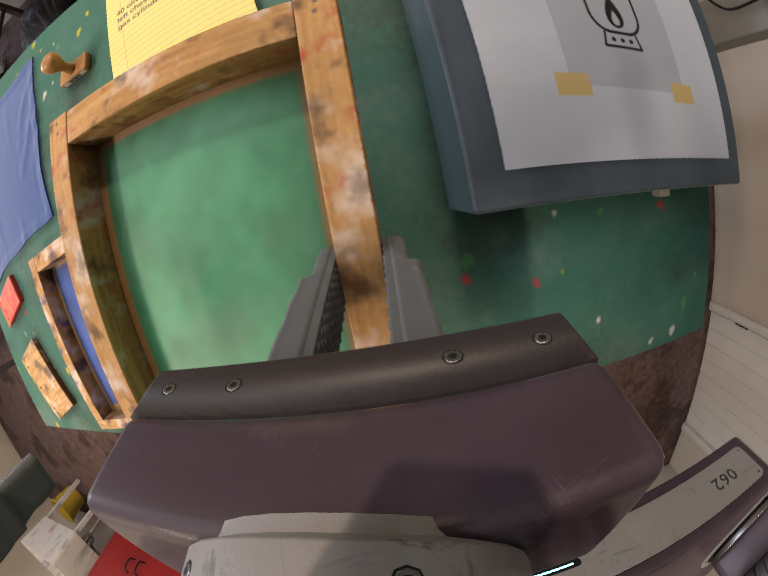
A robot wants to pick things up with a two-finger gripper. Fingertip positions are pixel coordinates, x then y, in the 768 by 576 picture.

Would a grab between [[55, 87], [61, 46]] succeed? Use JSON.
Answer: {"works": true}

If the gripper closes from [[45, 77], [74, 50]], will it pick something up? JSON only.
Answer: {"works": true}

